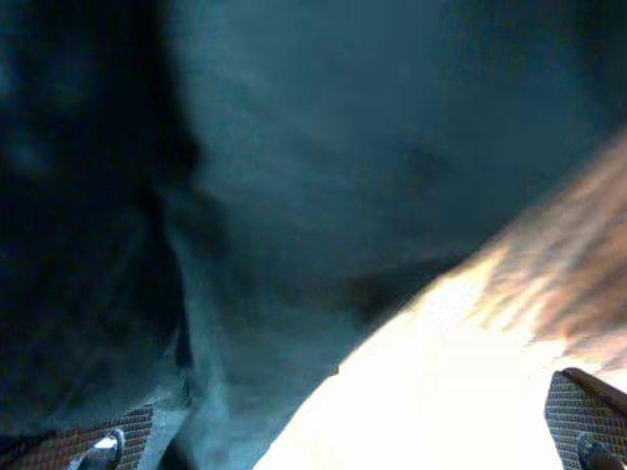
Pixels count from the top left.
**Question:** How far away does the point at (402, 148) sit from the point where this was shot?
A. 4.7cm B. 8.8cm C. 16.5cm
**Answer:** B.

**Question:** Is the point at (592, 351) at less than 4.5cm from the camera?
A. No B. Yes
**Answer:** A.

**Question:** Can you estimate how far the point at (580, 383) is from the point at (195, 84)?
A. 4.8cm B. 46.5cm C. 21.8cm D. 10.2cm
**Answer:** D.

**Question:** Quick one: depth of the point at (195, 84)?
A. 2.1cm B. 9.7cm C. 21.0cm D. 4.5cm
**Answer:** B.

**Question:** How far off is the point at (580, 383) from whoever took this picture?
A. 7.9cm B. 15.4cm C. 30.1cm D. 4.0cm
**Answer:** A.

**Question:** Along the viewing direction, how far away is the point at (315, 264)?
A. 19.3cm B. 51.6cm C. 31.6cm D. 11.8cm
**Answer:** D.

